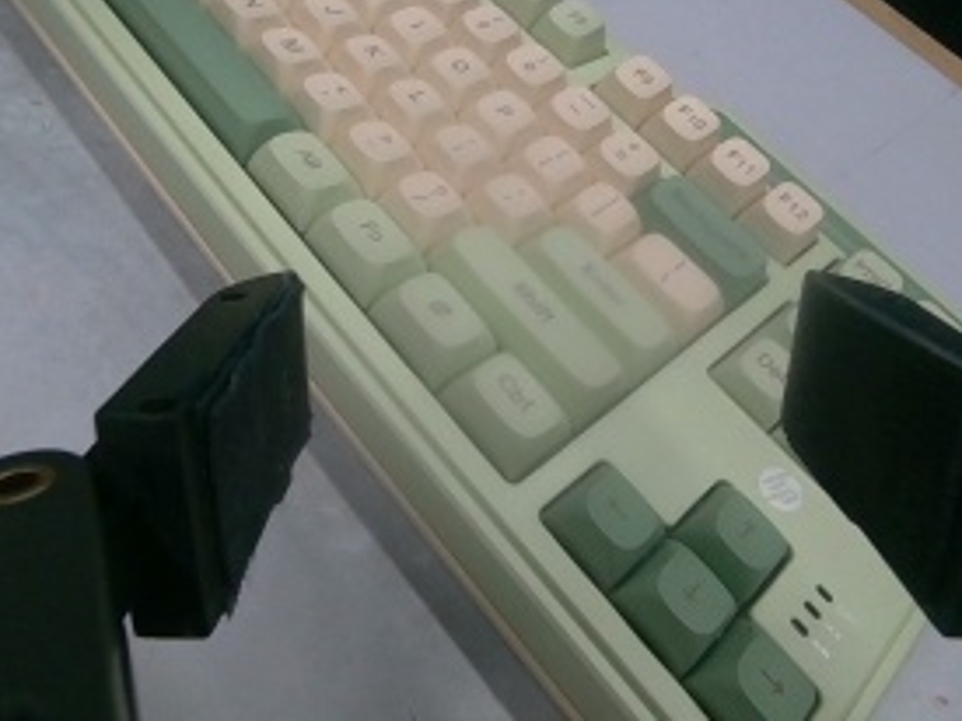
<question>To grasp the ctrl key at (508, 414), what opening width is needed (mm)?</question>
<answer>Approx. 22 mm</answer>
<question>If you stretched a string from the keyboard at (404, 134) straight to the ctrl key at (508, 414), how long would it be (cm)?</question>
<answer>Approx. 8.1 cm</answer>
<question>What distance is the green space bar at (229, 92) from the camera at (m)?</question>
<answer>Approx. 0.175 m</answer>
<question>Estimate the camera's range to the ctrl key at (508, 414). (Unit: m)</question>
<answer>Approx. 0.146 m</answer>
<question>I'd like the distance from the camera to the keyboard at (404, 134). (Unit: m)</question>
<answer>Approx. 0.190 m</answer>
